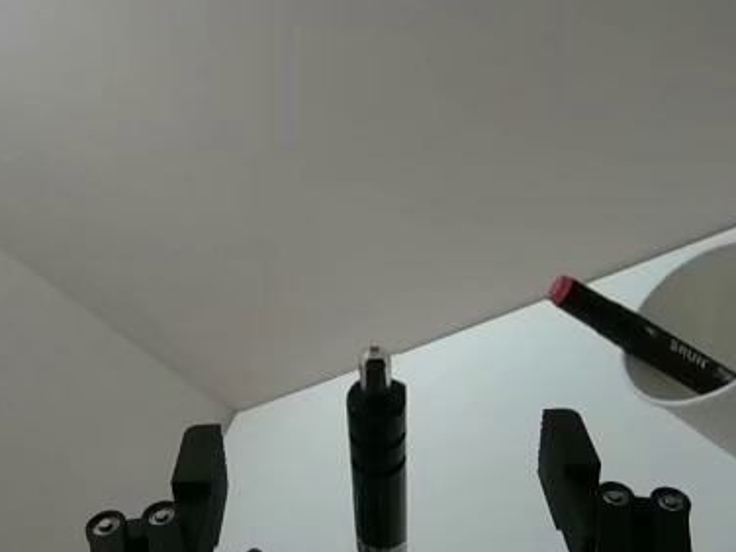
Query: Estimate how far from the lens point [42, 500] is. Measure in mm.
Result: The depth is 906 millimeters.
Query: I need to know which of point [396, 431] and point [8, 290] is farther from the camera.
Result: It's point [8, 290].
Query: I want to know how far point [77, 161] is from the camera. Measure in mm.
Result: 761 millimeters.
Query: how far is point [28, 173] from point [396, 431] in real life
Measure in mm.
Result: Best guess: 765 millimeters.
